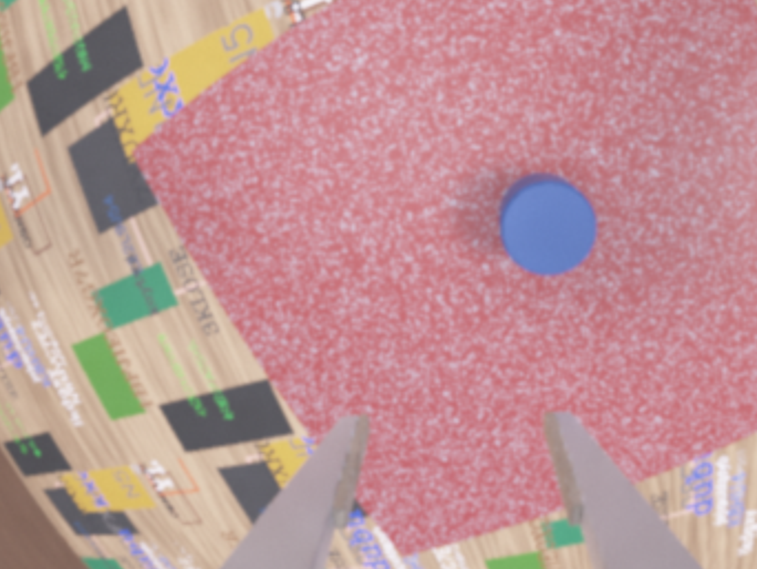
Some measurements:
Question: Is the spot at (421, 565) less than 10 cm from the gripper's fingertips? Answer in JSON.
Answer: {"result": false}

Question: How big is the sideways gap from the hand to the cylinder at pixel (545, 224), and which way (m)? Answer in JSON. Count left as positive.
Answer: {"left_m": -0.045}

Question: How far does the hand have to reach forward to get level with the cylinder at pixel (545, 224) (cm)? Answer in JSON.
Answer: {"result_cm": 14.3}

